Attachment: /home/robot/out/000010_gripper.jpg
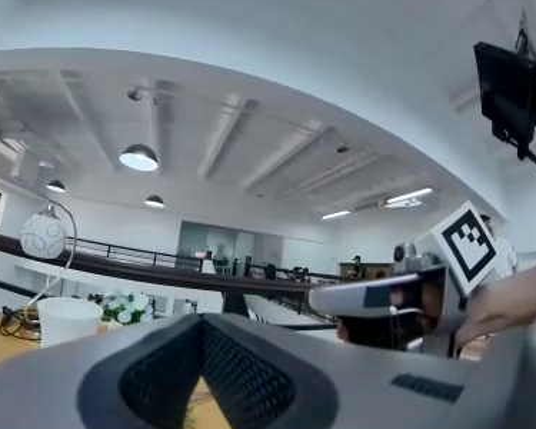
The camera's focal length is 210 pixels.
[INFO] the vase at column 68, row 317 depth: 0.4 ft
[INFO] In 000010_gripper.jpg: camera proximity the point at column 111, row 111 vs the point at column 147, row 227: The point at column 111, row 111
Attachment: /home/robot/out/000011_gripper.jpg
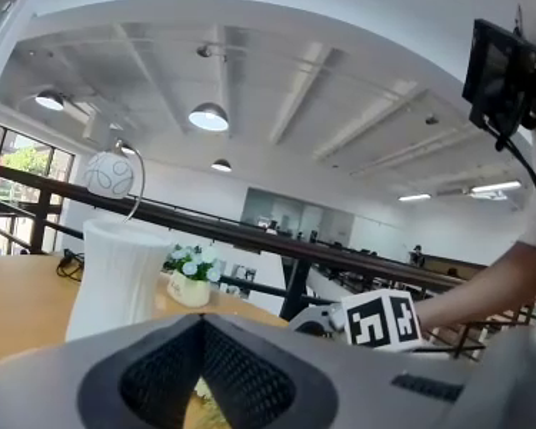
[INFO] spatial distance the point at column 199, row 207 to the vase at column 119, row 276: 19.0 ft
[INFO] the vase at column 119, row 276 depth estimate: 0.4 ft
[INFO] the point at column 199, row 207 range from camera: 18.5 ft
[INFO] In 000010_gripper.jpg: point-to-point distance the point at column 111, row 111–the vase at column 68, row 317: 13.1 ft
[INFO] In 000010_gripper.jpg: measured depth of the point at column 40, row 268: 11.1 ft
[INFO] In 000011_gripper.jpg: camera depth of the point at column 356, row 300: 0.8 ft
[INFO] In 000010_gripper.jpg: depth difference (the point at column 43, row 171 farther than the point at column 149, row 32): 8.3 ft
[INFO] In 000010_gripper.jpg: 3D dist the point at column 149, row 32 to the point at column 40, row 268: 20.2 ft
